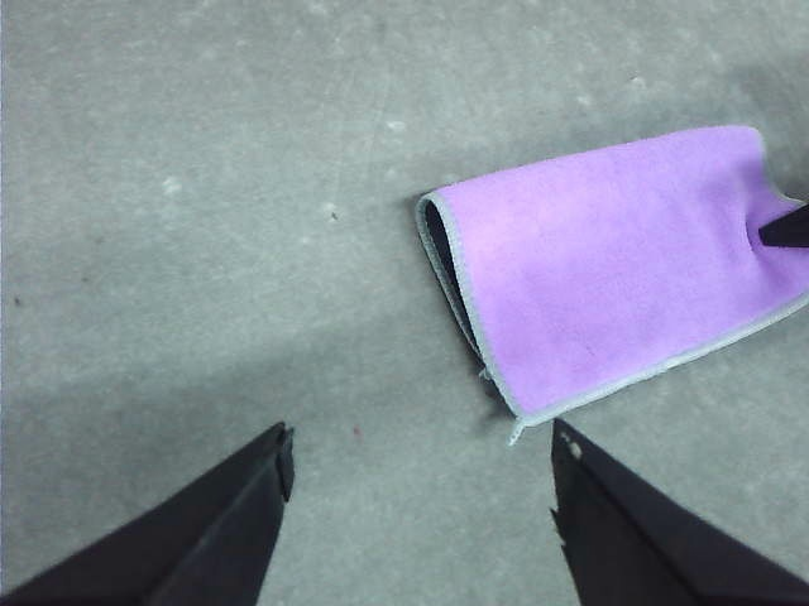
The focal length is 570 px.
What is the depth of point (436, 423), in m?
0.282
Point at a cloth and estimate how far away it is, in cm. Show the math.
Position in the image: (597, 270)
Edges: (580, 154), (674, 366)
Apparent size = √((674 − 580)² + (366 − 154)²) = 232 px
True size ≈ 13.0 cm
Distance from the camera = focal length × true size / apparent size = 570 × 13.0 / 232 = 31.9 cm
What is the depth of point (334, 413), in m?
0.272
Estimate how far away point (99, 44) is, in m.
0.308
